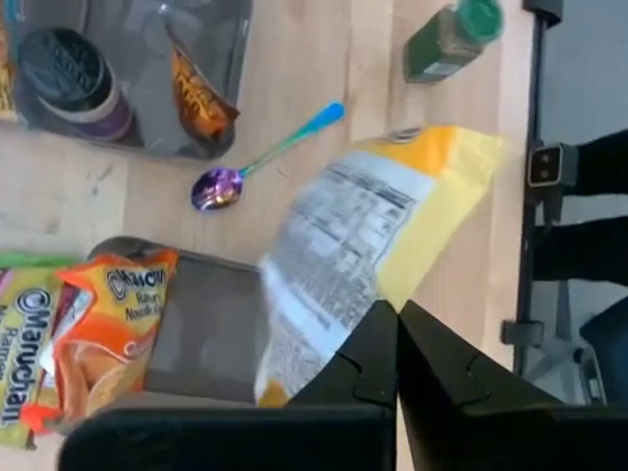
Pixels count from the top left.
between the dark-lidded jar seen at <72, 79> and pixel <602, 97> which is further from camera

pixel <602, 97>

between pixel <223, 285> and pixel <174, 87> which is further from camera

pixel <223, 285>

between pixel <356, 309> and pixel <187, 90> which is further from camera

pixel <187, 90>

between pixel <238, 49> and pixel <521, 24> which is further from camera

pixel <521, 24>

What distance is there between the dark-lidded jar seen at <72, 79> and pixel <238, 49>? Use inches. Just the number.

6.8

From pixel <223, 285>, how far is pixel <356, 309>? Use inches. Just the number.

11.5

